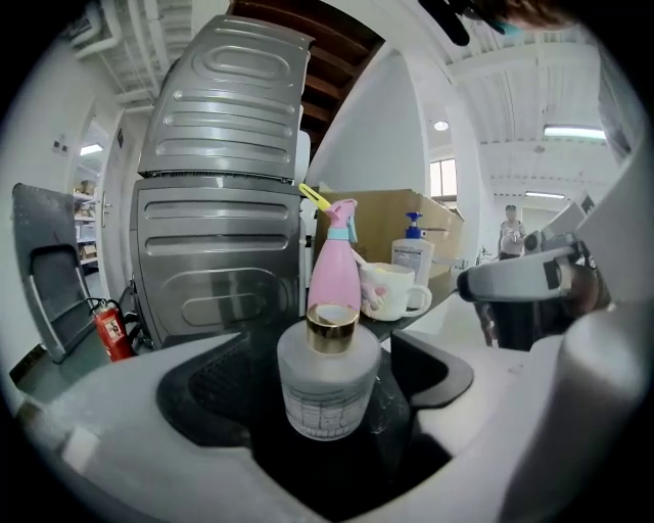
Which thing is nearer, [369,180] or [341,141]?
[369,180]

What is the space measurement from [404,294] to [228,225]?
0.46m

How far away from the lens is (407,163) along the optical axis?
2.957 ft

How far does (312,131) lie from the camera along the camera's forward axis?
4.941ft

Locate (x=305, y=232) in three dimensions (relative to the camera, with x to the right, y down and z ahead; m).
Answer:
(-0.079, -0.101, 0.556)

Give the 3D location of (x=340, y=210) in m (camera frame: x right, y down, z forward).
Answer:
(0.021, -0.071, 0.218)

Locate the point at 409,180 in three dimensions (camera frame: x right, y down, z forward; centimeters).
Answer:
(56.4, -54.5, 91.3)

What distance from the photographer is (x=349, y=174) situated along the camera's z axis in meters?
1.40

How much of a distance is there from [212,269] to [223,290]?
7.2cm

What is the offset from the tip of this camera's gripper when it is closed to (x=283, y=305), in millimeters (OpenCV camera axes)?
(-158, 108, 406)

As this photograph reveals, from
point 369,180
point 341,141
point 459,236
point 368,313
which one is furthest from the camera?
point 341,141

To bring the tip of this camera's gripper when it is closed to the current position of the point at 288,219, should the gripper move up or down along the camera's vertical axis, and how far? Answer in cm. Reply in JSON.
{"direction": "up", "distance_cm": 18.5}

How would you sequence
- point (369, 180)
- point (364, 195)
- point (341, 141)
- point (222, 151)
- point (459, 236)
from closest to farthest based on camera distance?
1. point (222, 151)
2. point (364, 195)
3. point (459, 236)
4. point (369, 180)
5. point (341, 141)

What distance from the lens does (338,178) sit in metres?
1.55

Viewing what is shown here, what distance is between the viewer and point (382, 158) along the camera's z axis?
106.4 centimetres

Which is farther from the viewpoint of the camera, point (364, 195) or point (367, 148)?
point (367, 148)

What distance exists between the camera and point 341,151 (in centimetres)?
145.7

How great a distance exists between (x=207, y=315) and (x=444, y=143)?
3.70m

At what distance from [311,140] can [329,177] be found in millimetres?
503

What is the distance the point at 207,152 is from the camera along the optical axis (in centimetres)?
31.2

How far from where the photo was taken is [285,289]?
51.2cm

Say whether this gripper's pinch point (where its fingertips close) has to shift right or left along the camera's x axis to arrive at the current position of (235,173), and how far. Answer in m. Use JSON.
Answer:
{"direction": "left", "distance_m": 0.267}

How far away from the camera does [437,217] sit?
440mm

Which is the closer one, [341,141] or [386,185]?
[386,185]

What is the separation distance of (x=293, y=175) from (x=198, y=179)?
28.4cm

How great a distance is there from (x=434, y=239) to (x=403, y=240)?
26.0 centimetres

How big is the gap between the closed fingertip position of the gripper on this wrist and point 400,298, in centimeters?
17.5
